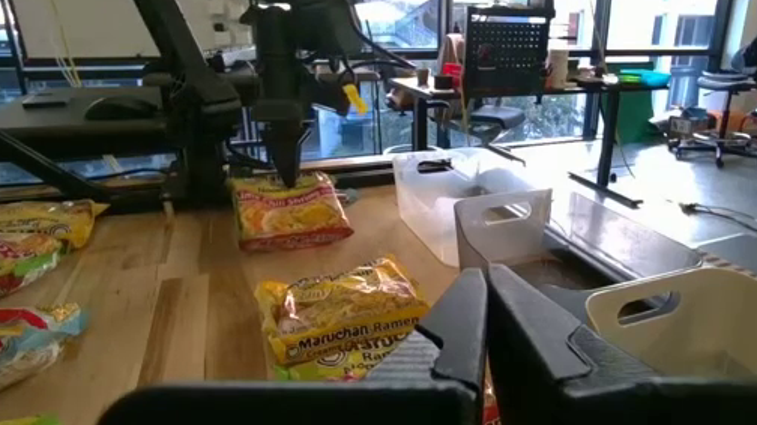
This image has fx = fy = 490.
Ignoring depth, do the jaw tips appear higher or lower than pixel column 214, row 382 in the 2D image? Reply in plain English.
The jaw tips are higher in the 2D image.
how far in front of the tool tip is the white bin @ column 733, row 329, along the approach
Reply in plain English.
20.3cm.
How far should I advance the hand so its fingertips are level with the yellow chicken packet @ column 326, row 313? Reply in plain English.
23.4cm in the pointing direction.
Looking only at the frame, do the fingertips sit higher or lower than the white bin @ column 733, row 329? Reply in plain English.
In the frame, the fingertips appear higher than the white bin @ column 733, row 329.
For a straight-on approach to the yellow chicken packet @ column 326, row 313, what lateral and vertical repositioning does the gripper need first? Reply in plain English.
10.1cm left and 16.0cm down, then it's aligned.
